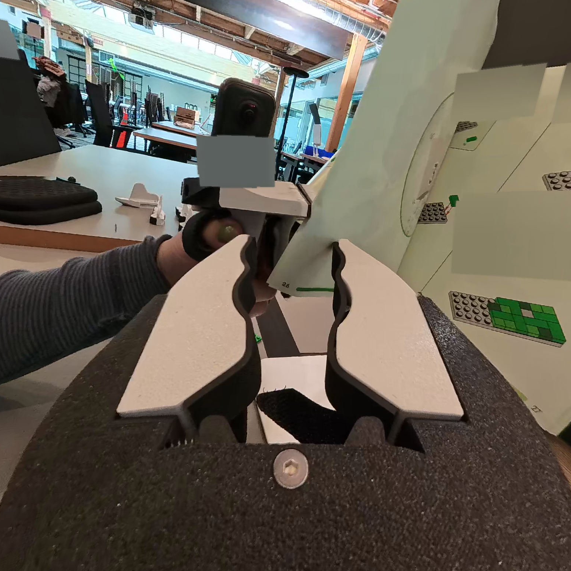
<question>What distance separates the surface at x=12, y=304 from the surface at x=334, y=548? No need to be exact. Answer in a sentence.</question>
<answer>The segment joining the surface at x=12, y=304 and the surface at x=334, y=548 has a length of 11 inches.</answer>
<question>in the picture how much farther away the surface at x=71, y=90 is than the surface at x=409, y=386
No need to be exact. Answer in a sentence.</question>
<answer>Relative to the surface at x=409, y=386, the surface at x=71, y=90 is further back by 137 inches.</answer>
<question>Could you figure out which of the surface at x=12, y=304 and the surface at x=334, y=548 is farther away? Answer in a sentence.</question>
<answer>Looking at the surface at x=12, y=304 and the surface at x=334, y=548, the one further back is the surface at x=12, y=304.</answer>
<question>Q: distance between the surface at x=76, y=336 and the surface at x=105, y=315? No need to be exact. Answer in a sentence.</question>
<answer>Between the surface at x=76, y=336 and the surface at x=105, y=315, the distance is 1 inch.</answer>
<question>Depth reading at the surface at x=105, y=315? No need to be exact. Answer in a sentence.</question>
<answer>The estimated depth of the surface at x=105, y=315 from the camera is 10 inches.</answer>
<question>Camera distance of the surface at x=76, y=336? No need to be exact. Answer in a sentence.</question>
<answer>The estimated depth of the surface at x=76, y=336 from the camera is 10 inches.</answer>
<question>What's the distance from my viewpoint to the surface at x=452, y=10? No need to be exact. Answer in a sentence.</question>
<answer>Measured from the camera, the surface at x=452, y=10 is 5 inches away.</answer>
